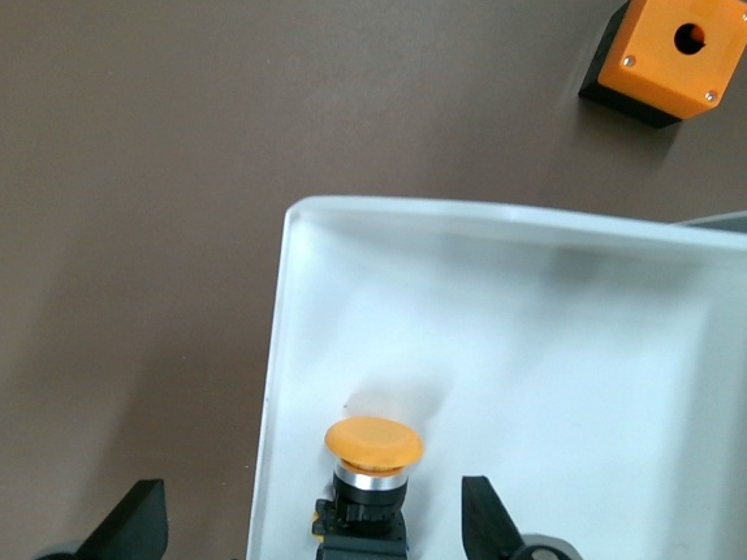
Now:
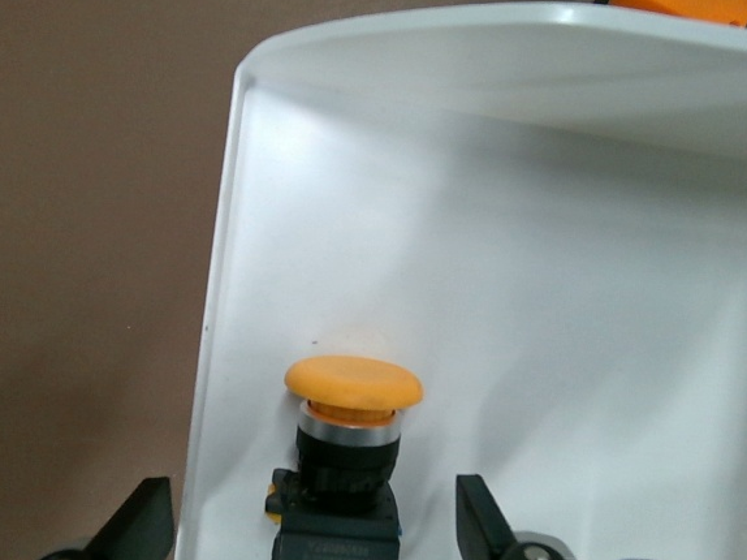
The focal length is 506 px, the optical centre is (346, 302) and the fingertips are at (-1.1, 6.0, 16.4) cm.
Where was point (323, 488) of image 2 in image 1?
[352, 519]
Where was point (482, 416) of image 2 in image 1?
[474, 459]
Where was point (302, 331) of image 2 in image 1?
[337, 397]
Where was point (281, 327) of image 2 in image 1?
[321, 395]
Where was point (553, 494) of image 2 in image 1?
[531, 519]
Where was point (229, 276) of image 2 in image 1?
[283, 359]
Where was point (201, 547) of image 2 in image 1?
[263, 554]
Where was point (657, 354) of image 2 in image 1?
[612, 412]
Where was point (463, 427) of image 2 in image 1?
[458, 467]
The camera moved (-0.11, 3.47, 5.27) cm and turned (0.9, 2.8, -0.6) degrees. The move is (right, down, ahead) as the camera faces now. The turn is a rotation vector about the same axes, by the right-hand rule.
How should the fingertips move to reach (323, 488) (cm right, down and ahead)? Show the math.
Match in image 1: (352, 519)
Lens distortion: small
Without the rotation = (352, 519) rotated by (-0.9, -2.8, 0.6) degrees = (325, 529)
Disparity in y = 529 - 488 = 41 px
Pixels from centre = 529 - 302 = 227 px
Depth = (focal length * move down - pixels from centre * move ahead) / disparity = (506 * 3.47 - 227 * 5.27) / 41 = (1755.82 - 1196.29) / 41 = 559.53 / 41 = 13.6 cm
Right of the camera = (x - centre x) * depth / focal length = (323 - 346) * 13.6 / 506 = -0.6 cm
Down from the camera = (y - centre y) * depth / focal length = (488 - 302) * 13.6 / 506 = 5.0 cm
Offset = (right, down, depth) - fingertips = (-0.6, 5.0, 13.6) - (-1.1, 6.0, 16.4) = (0.5, -1.0, -2.8) cm
If I closed now, would that point be between the fingertips? maybe
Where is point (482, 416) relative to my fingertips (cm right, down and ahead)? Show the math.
Match in image 1: (474, 459)
Lens distortion: small
Without the rotation = (474, 459) rotated by (-0.9, -2.8, 0.6) degrees = (447, 467)
Disparity in y = 467 - 416 = 51 px
Pixels from centre = 467 - 302 = 165 px
Depth = (focal length * move down - pixels from centre * move ahead) / disparity = (506 * 3.47 - 165 * 5.27) / 51 = (1755.82 - 869.55) / 51 = 886.27 / 51 = 17.4 cm
Right of the camera = (x - centre x) * depth / focal length = (482 - 346) * 17.4 / 506 = 4.7 cm
Down from the camera = (y - centre y) * depth / focal length = (416 - 302) * 17.4 / 506 = 3.9 cm
Offset = (right, down, depth) - fingertips = (4.7, 3.9, 17.4) - (-1.1, 6.0, 16.4) = (5.8, -2.1, 1.0) cm
If I closed now, would that point be between the fingertips? no
